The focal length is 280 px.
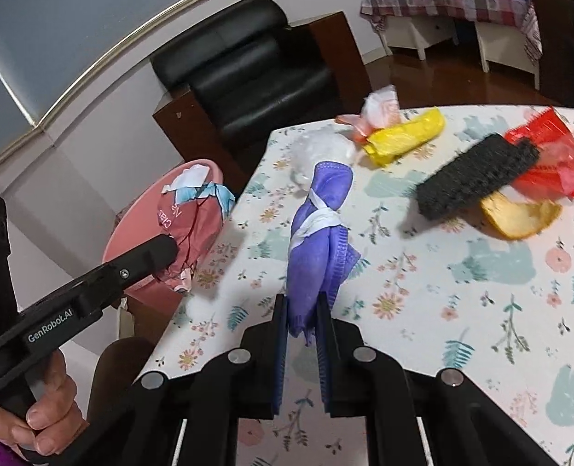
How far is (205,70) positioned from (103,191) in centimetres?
109.2

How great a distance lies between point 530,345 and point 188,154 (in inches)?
46.45

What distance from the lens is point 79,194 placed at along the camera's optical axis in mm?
1448

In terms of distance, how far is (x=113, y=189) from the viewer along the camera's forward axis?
1.705 metres

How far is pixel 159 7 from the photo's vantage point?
1.138 metres

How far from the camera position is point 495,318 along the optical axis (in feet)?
0.449

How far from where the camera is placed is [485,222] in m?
0.180

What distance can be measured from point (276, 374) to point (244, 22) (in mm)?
1698

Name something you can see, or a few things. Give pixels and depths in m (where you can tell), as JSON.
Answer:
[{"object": "orange peel", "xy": [520, 215], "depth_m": 0.157}, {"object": "pink-white bag", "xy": [380, 105], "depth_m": 0.265}, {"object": "purple face mask", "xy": [320, 231], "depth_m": 0.131}, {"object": "yellow wrapper", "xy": [405, 135], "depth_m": 0.245}, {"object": "bin", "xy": [152, 213]}, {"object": "floral tablecloth", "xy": [488, 310], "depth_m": 0.142}]

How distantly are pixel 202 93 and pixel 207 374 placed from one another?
1.519 metres

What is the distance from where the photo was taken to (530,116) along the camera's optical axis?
201 millimetres

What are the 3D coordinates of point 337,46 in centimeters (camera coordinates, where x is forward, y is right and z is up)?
(99.6, 20.3, 78.7)

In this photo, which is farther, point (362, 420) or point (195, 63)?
point (195, 63)

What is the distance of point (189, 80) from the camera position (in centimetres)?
130.0

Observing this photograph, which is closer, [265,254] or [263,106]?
[265,254]

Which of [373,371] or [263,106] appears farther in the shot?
[263,106]

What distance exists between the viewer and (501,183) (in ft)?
0.503

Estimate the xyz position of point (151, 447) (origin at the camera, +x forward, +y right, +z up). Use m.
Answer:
(0.044, -0.031, -0.047)
